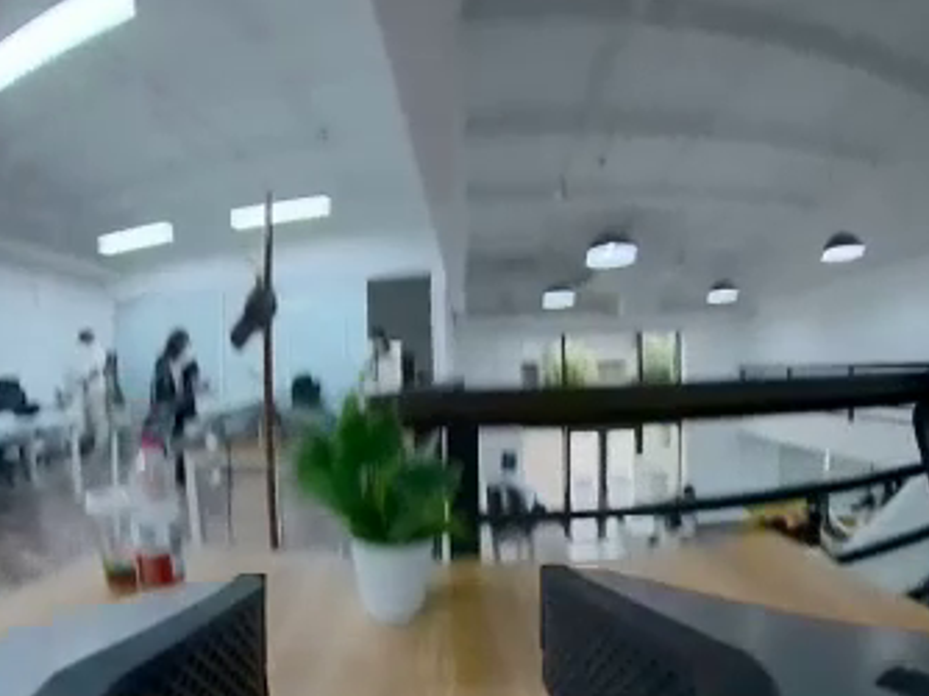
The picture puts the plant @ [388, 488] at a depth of 466mm.
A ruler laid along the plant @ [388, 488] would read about 196mm.
